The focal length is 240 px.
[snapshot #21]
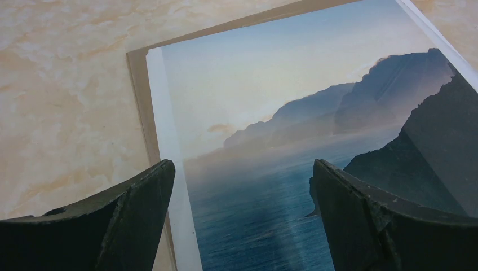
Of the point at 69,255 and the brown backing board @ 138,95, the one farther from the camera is the brown backing board @ 138,95.
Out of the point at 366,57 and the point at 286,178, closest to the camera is the point at 286,178.
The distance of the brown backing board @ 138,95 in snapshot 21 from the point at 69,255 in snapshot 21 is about 19.2 cm.
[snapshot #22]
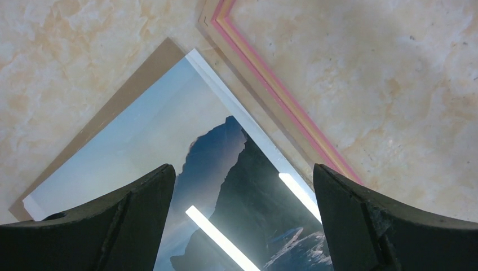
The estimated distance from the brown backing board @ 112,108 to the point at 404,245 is 31.8 cm.
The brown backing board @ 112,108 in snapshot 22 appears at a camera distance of 29.9 cm.
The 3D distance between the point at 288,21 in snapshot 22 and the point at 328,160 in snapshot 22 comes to 16.7 cm.
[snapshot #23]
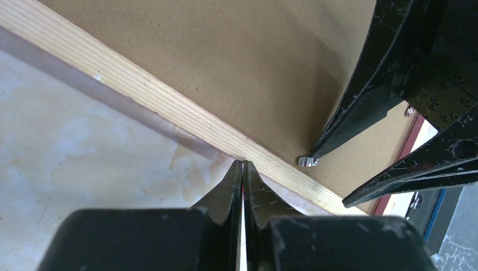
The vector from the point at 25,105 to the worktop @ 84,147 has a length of 3.0 cm.
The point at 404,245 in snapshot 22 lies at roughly 6.4 cm from the camera.
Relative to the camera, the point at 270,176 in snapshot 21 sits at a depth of 18.9 cm.
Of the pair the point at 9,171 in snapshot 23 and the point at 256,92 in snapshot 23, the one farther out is the point at 256,92 in snapshot 23.
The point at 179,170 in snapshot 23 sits 15.0 cm from the camera.
